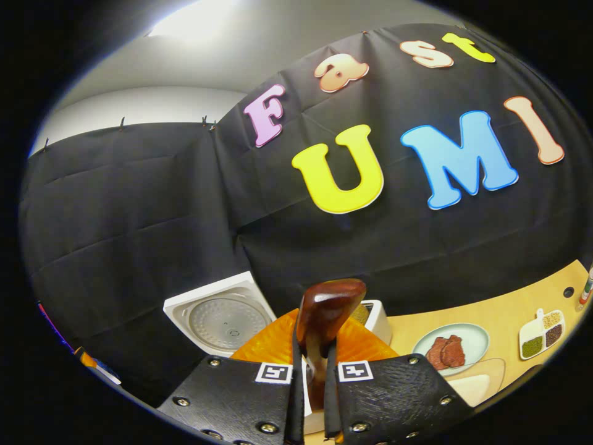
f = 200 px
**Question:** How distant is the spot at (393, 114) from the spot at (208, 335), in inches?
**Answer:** Roughly 35.7 inches.

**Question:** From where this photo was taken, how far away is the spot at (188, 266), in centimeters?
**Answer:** 106.4 centimeters, roughly.

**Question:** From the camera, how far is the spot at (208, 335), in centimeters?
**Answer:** That's 36.1 centimeters.

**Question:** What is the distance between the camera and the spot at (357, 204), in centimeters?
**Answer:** Roughly 66.2 centimeters from the viewpoint.

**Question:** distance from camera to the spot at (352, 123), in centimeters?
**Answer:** The spot at (352, 123) sits about 61.4 centimeters away.

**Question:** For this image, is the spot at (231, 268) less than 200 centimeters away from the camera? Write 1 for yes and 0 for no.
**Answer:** 1

